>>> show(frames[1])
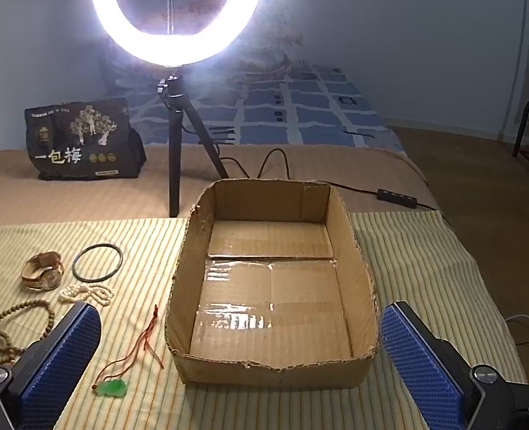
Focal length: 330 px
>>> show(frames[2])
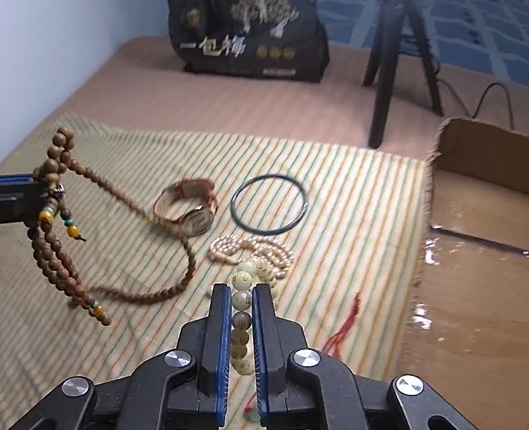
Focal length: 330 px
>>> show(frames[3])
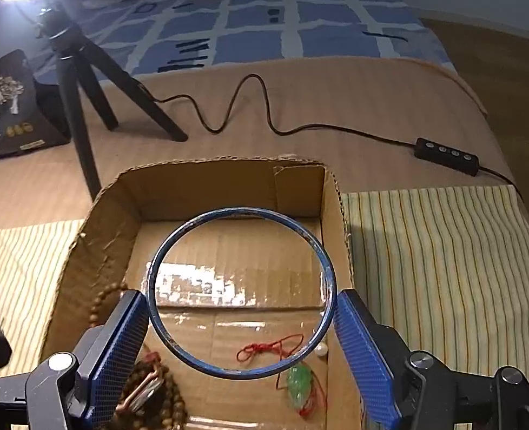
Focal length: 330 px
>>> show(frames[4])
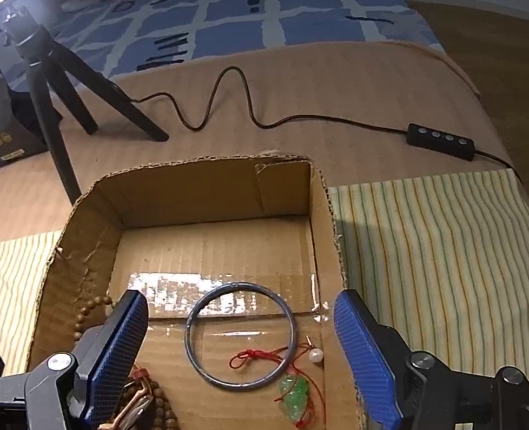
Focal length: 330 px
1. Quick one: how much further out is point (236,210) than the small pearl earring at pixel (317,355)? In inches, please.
2.3 in
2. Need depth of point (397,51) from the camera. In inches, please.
14.7 in
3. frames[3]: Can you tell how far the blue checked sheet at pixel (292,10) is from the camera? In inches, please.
22.8 in
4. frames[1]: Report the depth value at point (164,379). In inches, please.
10.5 in
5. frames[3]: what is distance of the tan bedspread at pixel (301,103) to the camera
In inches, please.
14.2 in
